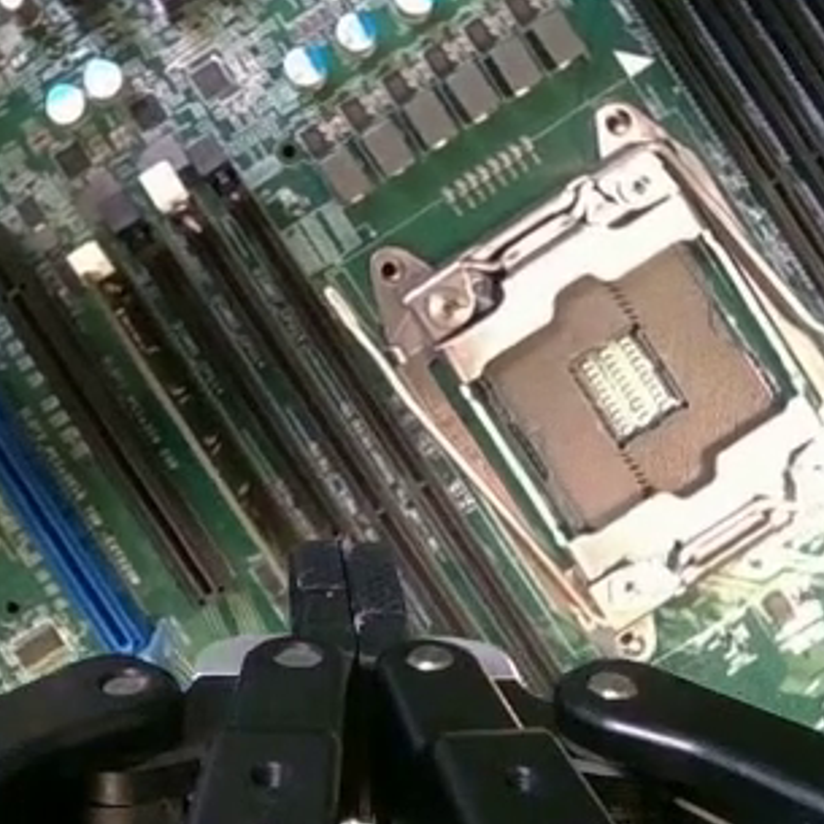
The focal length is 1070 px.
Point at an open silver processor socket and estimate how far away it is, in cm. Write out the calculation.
Pixel: (641, 398)
Opposite edges: (508, 225), (764, 546)
Size in pixels = √((764 − 508)² + (546 − 225)²) = 411 px
Physical size ≈ 8.5 cm
Distance from the camera = focal length × physical size / size in pixels = 1070 × 8.5 / 411 = 22.1 cm
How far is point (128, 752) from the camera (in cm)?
9.8
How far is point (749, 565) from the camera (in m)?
0.22
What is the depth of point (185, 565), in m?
0.21
